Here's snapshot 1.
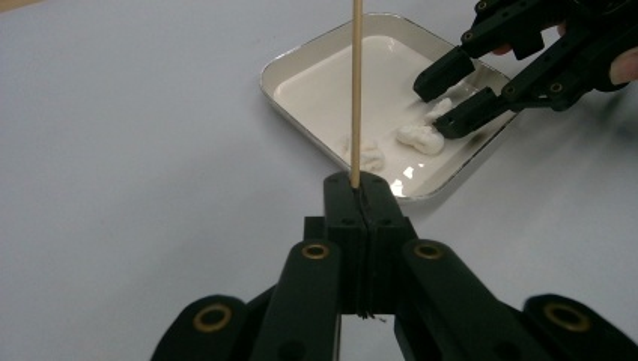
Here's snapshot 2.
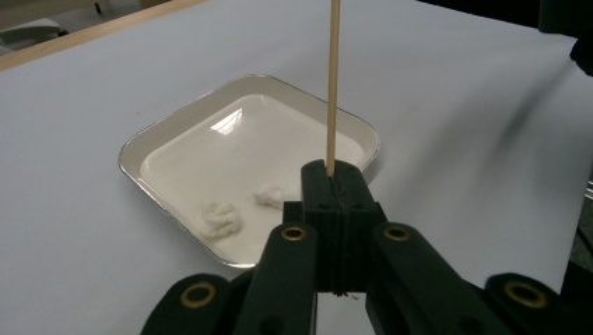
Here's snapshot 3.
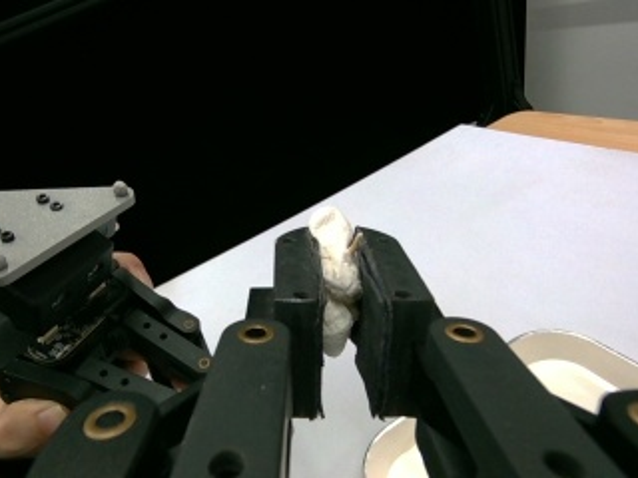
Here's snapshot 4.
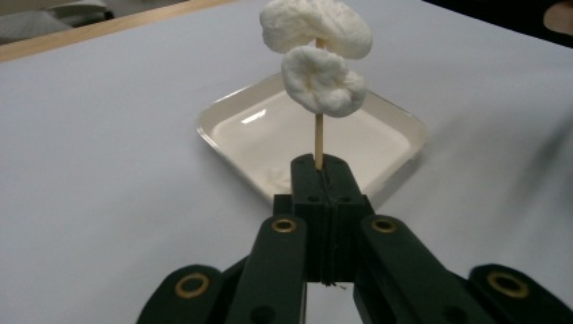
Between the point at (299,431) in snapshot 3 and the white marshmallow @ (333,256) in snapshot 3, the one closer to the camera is the white marshmallow @ (333,256) in snapshot 3.
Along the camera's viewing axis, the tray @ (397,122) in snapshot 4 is 0.262 m out.
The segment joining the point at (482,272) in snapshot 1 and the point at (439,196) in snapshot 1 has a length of 0.050 m.
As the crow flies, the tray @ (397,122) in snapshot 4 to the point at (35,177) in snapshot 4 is 0.292 m.
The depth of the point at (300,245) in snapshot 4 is 0.065 m.
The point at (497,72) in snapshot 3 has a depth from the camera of 1.244 m.
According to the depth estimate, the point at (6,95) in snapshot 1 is 0.235 m from the camera.
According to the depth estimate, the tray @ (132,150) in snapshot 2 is 0.222 m from the camera.
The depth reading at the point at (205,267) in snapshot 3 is 0.521 m.
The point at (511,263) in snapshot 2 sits 0.180 m from the camera.
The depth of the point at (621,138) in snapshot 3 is 0.477 m.
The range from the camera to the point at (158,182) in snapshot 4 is 0.216 m.
